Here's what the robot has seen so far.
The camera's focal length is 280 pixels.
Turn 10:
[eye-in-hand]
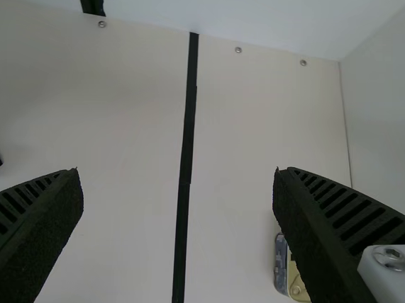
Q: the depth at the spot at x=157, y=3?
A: It's 47.5 cm away.
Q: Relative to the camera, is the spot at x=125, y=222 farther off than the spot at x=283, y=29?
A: no
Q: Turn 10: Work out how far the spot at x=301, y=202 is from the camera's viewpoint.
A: I'd say 9.0 cm.
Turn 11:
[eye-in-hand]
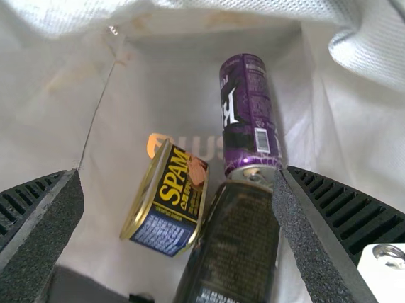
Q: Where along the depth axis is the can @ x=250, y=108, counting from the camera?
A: Somewhere near 28.1 cm.
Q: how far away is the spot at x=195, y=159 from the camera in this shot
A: It's roughly 26.4 cm from the lens.
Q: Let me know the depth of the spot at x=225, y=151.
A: Looks like 27.0 cm.
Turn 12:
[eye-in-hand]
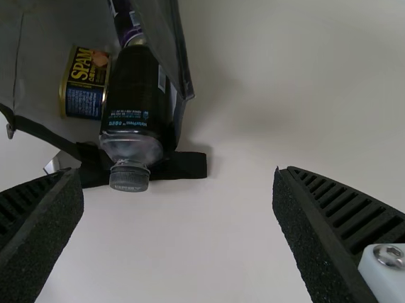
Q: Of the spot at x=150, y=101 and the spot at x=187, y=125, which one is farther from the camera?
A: I think the spot at x=187, y=125.
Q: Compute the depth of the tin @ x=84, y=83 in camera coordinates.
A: 31.2 cm or so.
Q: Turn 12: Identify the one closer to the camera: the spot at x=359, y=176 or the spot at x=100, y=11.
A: Should be the spot at x=359, y=176.
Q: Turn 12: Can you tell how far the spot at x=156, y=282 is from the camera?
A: Close to 28.6 cm.
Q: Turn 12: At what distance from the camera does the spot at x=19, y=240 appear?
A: Roughly 7.1 cm.
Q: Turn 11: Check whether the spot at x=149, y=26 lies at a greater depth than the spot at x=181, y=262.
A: yes
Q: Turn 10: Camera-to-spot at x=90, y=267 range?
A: That's 37.9 cm.
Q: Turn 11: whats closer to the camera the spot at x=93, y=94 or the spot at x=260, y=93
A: Looks like the spot at x=260, y=93.
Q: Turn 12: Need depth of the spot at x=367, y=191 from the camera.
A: 26.4 cm, roughly.
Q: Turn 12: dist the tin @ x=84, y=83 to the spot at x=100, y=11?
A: Around 19.6 cm.
